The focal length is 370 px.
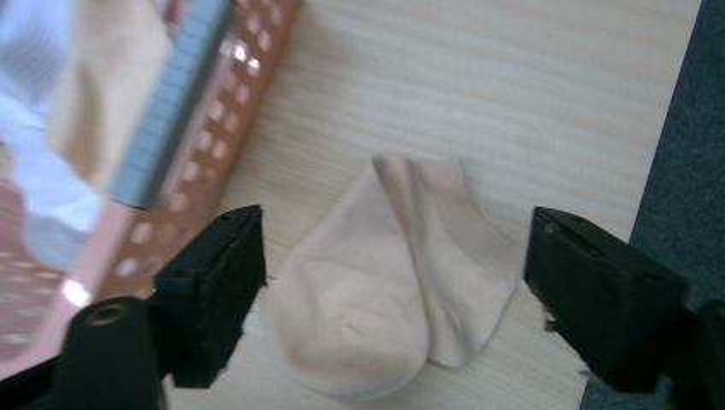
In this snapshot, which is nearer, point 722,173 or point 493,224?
point 493,224

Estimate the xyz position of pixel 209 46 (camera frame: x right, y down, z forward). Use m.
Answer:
(-0.051, -0.053, 0.124)

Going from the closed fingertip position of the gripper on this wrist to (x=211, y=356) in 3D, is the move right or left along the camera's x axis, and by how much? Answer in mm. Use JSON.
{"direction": "left", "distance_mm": 37}

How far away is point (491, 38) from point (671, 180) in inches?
31.51

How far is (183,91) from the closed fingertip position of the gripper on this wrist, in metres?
0.080

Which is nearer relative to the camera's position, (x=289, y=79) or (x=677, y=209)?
(x=289, y=79)

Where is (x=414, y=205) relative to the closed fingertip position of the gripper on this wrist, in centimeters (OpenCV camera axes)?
(1.8, -0.6, 7.6)

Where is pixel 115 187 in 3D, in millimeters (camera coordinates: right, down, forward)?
(-79, -6, 118)

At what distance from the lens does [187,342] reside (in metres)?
0.066

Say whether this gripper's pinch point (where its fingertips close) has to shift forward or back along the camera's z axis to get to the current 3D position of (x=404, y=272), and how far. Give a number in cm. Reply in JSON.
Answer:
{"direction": "forward", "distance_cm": 7.4}

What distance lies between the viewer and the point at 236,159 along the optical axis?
0.659 ft

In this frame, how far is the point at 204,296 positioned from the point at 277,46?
0.170 metres

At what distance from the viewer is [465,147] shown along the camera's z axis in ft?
0.627

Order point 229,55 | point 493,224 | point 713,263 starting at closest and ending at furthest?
point 229,55 < point 493,224 < point 713,263

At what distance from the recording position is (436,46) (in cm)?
20.0

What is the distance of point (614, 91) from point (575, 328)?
161 millimetres

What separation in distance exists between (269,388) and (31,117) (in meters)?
0.186

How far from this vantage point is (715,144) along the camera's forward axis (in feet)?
2.486

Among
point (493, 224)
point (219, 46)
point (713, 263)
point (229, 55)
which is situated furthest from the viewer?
point (713, 263)

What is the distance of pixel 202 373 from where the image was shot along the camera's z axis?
2.68 inches

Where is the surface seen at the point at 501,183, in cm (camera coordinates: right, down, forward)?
(7.1, -1.1, 18.7)

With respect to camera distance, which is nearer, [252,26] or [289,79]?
[252,26]

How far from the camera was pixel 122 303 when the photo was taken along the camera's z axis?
65mm

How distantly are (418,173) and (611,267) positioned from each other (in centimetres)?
12.8

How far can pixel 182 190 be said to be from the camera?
6.39 inches

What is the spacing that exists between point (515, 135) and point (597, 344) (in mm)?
138

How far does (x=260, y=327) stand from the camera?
0.626ft
